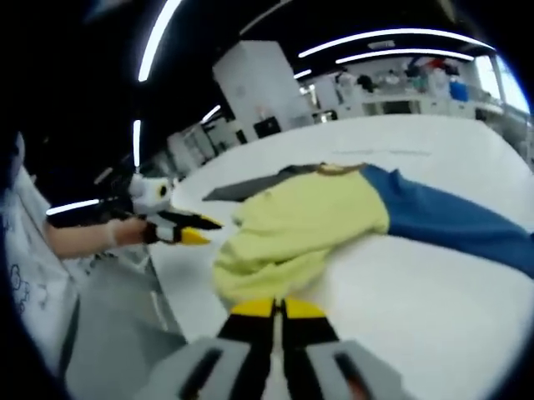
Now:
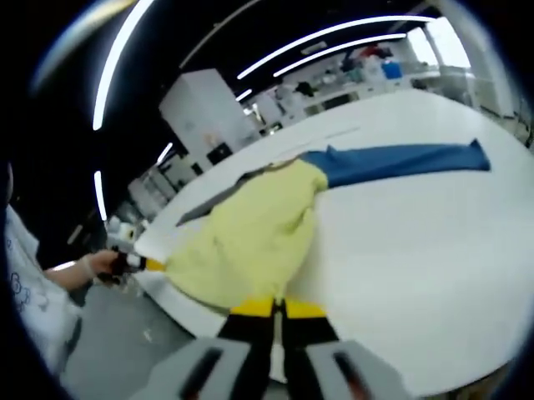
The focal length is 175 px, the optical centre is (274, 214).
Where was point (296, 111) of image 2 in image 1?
[354, 103]
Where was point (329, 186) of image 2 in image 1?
[388, 231]
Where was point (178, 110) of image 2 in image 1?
[231, 75]
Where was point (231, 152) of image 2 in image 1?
[279, 130]
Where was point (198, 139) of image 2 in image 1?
[248, 108]
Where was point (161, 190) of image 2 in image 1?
[200, 148]
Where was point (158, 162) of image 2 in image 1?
[203, 121]
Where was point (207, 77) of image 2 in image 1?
[267, 48]
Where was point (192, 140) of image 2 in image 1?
[241, 107]
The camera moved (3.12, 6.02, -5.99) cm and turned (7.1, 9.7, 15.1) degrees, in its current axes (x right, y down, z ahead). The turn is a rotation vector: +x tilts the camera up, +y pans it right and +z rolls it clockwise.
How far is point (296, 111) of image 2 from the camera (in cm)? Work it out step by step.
Same point in image 1: (354, 103)
Lens distortion: too large to triangulate
Depth ≈ 211.9 cm
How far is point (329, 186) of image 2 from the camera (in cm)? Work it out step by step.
Same point in image 1: (388, 231)
Lens distortion: too large to triangulate
Depth ≈ 28.3 cm
